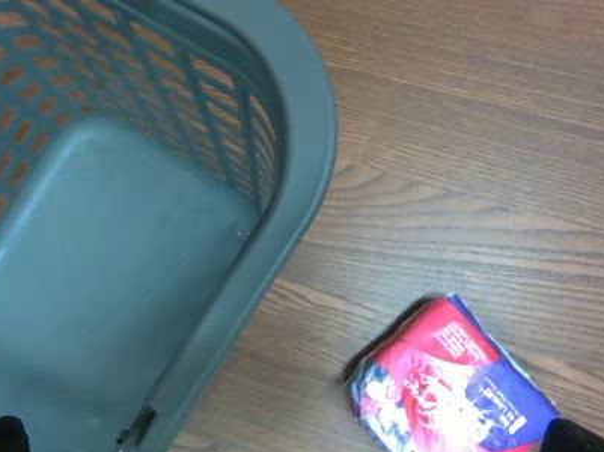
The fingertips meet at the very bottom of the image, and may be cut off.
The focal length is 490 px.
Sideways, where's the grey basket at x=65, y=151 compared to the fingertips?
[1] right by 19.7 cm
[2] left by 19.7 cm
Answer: [2]
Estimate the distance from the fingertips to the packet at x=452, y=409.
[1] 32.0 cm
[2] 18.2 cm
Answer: [1]
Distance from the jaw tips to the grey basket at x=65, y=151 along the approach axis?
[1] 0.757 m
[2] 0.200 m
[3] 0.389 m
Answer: [3]
